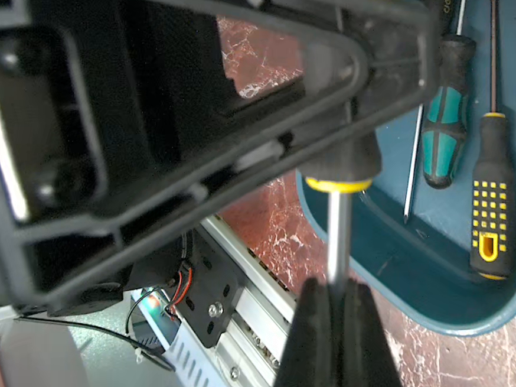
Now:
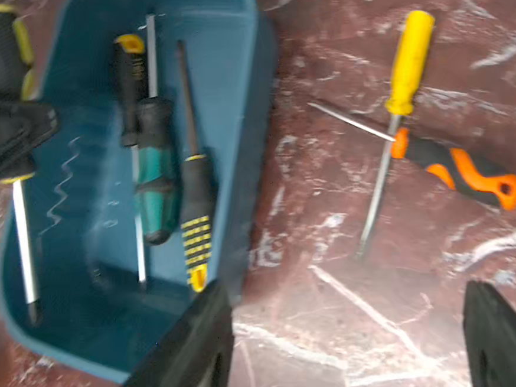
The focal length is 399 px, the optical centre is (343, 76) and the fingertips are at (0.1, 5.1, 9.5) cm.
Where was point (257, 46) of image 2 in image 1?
out of view
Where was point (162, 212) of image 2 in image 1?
[451, 160]
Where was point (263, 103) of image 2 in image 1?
out of view
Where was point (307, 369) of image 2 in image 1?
out of view
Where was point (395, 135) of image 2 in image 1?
out of view
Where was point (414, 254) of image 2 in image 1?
out of view
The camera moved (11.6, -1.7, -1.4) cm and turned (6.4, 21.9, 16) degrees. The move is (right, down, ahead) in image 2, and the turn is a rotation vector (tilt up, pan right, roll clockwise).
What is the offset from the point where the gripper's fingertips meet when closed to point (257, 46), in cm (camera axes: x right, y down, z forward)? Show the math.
Match in image 1: out of view, so can't triangulate
Depth ≈ 25.2 cm
Right of the camera ≈ -5.5 cm
Down from the camera ≈ -1.7 cm
Offset = (right, down, depth) - fingertips = (-5.5, -1.7, 25.2) - (0.1, 5.1, 9.5) = (-5.6, -6.8, 15.7) cm
Between the fingers? no
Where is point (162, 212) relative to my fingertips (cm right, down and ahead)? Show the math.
Match in image 1: (451, 160)
Lens distortion: small
With the camera's turn undone = (451, 160) rotated by (-6.4, -21.9, -16) degrees = (323, 192)
Shift in x = 323 - 162 = 161 px
Pixels from centre = 323 - 343 = -20 px
Depth = (focal length * move right - pixels from centre * move ahead) / shift = (399 * 11.6 - (-20) * (-1.4)) / 161 = (4628.4 - 28) / 161 = 4600.4 / 161 = 28.6 cm
Right of the camera ≈ -13.0 cm
Down from the camera ≈ 9.1 cm
Offset = (right, down, depth) - fingertips = (-13.0, 9.1, 28.6) - (0.1, 5.1, 9.5) = (-13.1, 4.0, 19.1) cm
Between the fingers? no
